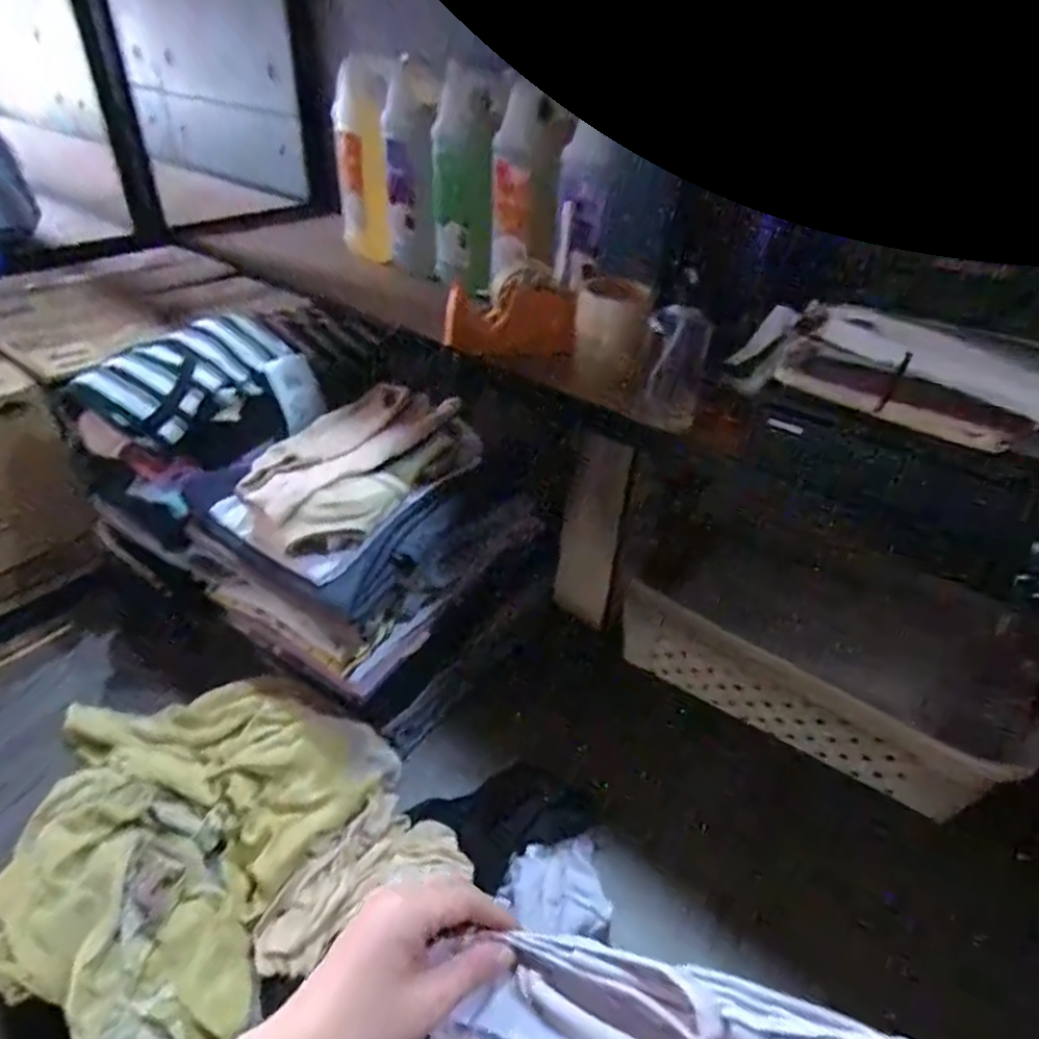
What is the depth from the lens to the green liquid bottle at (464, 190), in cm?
104.8
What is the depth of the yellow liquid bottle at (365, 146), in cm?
117.7
